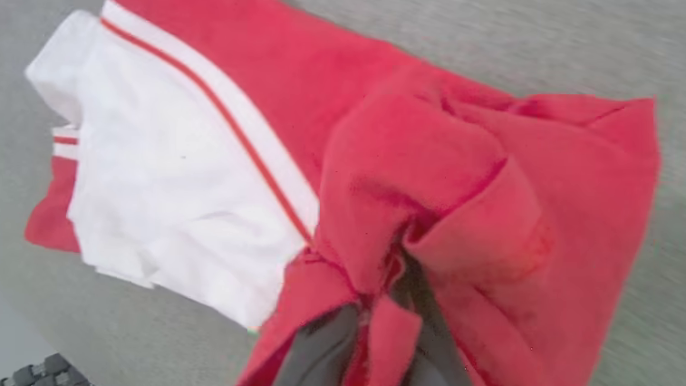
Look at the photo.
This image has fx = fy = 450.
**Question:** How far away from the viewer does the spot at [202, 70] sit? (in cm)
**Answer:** Roughly 20.4 cm.

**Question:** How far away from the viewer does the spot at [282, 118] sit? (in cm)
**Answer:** Roughly 19.5 cm.

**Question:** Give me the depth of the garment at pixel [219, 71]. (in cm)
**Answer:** Roughly 20.3 cm.

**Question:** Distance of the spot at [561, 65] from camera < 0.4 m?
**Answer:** Yep.

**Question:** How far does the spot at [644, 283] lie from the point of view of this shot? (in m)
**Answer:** Roughly 0.162 m.

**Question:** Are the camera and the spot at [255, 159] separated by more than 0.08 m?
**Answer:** Yep.

